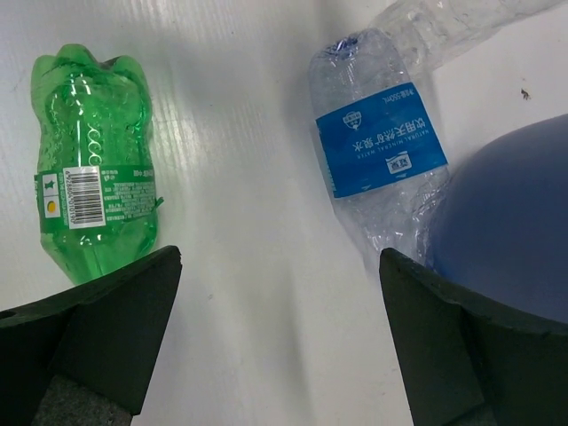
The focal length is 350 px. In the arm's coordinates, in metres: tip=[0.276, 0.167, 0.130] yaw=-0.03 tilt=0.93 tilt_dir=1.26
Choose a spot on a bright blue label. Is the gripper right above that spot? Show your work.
Bright blue label: at (379, 141)
Going straight down, the gripper lands at: (231, 238)
Offset right in the image ≈ 0.093 m
Offset up in the image ≈ 0.068 m
Image right, in the arm's axes = (cos(yaw), sin(yaw)) = (cos(-0.03), sin(-0.03)) = (1.000, -0.030)
Image up, in the arm's axes = (-sin(yaw), cos(yaw)) = (0.030, 1.000)
Move = offset right · image right + offset up · image up = 0.093 · (1.000, -0.030) + 0.068 · (0.030, 1.000) = (0.095, 0.065) m
Target = tip + move = (0.276, 0.167) + (0.095, 0.065) = (0.371, 0.232) m
Distance to move = √(0.095² + 0.065²) = 0.115 m
Lined up (within 0.02 m)? 0.115 ≥ 0.02, so no
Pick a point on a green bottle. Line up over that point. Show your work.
Green bottle: at (95, 186)
Going straight down, the gripper lands at: (231, 238)
Offset right in the image ≈ -0.079 m
Offset up in the image ≈ 0.032 m
Image right, in the arm's axes = (cos(yaw), sin(yaw)) = (cos(-0.03), sin(-0.03)) = (1.000, -0.030)
Image up, in the arm's axes = (-sin(yaw), cos(yaw)) = (0.030, 1.000)
Move = offset right · image right + offset up · image up = -0.079 · (1.000, -0.030) + 0.032 · (0.030, 1.000) = (-0.078, 0.034) m
Target = tip + move = (0.276, 0.167) + (-0.078, 0.034) = (0.198, 0.201) m
Distance to move = √((-0.078)² + 0.034²) = 0.085 m
Already lined up (within 0.02 m)? 0.085 ≥ 0.02, so no
